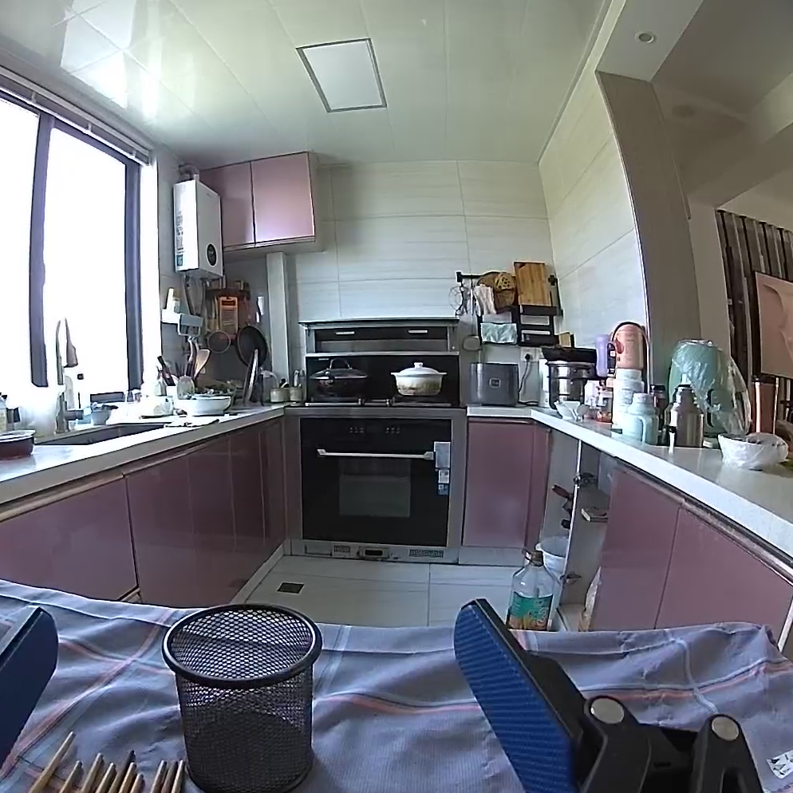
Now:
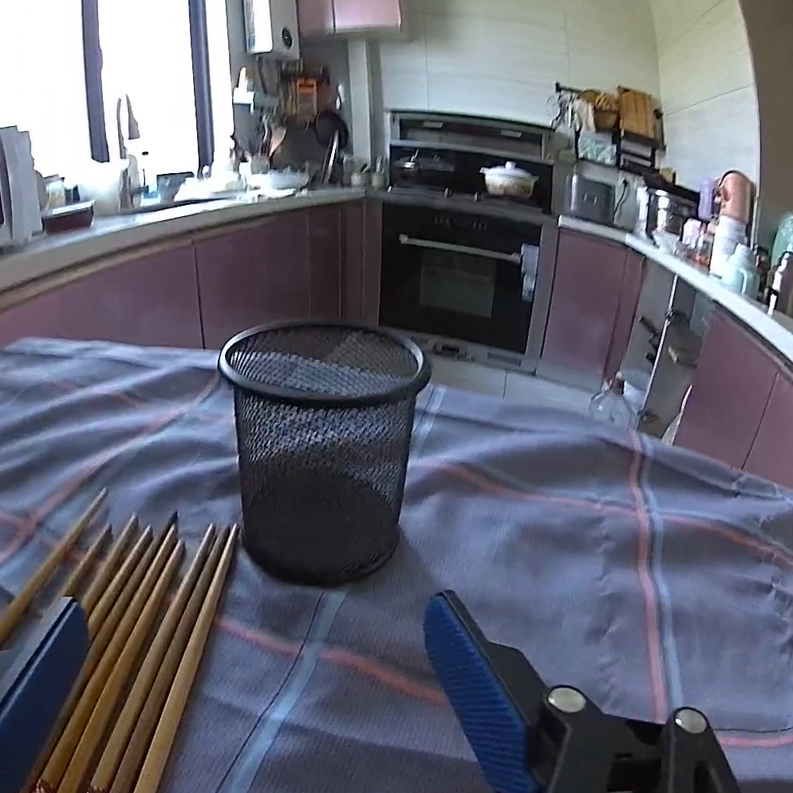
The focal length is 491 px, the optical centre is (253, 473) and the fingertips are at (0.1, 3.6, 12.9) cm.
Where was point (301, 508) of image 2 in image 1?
[232, 744]
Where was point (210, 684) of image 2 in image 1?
out of view
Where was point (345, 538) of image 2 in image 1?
[269, 765]
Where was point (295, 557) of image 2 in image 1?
[230, 782]
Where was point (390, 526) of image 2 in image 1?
[304, 752]
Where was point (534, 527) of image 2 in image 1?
[426, 735]
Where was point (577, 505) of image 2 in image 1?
[464, 710]
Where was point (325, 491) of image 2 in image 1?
[250, 730]
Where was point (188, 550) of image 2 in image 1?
[146, 781]
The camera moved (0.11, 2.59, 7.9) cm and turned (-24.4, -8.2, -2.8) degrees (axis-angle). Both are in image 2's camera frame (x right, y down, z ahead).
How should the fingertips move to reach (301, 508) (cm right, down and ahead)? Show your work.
Match in image 1: (232, 744)
Lens distortion: too large to triangulate
Depth ≈ 20.6 cm
Right of the camera = (x − centre x) × depth / focal length = (301 − 253) × 20.6 / 491 = 2.0 cm
Down from the camera = (y − centre y) × depth / focal length = (508 − 473) × 20.6 / 491 = 1.5 cm
From the fingertips = (right, down, depth) − fingertips = (2.0, 1.5, 20.6) − (0.1, 3.6, 12.9) = (1.9, -2.1, 7.7) cm
Would the fingertips close on that exact spot? no
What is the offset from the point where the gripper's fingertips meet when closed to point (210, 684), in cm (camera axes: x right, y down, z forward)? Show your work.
Match in image 1: out of view, so can't triangulate
Depth ≈ 18.2 cm
Right of the camera ≈ -1.7 cm
Down from the camera ≈ 8.4 cm
From the fingertips = (right, down, depth) − fingertips = (-1.7, 8.4, 18.2) − (0.1, 3.6, 12.9) = (-1.8, 4.8, 5.3) cm
Would the fingertips close on that exact spot? no
